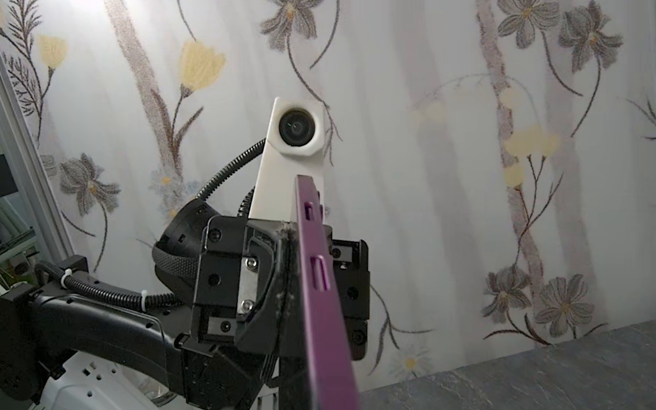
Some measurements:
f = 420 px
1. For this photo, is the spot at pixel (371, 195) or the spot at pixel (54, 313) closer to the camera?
The spot at pixel (54, 313)
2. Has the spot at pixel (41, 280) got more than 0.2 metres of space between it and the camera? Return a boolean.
True
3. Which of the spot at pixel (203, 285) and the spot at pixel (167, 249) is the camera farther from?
The spot at pixel (167, 249)
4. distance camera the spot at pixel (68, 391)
0.386 metres
